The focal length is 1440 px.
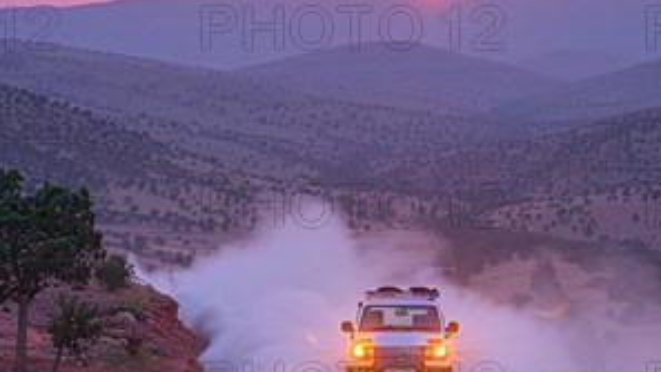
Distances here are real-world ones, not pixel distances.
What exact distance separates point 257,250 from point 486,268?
1029 cm

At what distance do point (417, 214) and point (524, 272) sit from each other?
1155cm

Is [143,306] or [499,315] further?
[499,315]

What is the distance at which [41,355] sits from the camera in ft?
109

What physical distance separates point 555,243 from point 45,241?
41.7 meters

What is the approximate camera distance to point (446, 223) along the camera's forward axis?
235 feet

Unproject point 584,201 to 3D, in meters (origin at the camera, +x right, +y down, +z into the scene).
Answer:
(14.00, 0.86, 79.04)

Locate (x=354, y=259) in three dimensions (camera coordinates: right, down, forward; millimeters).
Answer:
(1023, 3054, 60029)

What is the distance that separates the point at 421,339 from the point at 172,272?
115ft

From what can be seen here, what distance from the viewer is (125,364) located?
111 ft

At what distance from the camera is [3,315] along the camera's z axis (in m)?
38.1

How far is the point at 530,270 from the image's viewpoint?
210 ft

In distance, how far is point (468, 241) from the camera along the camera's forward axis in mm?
67153

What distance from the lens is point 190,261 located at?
206 ft

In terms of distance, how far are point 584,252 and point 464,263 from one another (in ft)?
21.9

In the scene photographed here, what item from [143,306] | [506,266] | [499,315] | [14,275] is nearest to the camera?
[14,275]

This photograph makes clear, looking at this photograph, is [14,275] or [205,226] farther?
[205,226]

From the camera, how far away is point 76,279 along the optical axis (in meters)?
31.4

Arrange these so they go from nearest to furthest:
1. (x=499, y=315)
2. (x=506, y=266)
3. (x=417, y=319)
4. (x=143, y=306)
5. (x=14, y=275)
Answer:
(x=417, y=319)
(x=14, y=275)
(x=143, y=306)
(x=499, y=315)
(x=506, y=266)

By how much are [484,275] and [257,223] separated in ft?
49.4

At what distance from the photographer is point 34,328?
1445 inches

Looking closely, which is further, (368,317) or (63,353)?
(63,353)

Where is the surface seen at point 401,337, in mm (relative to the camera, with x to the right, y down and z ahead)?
(1231, 2615, 24891)
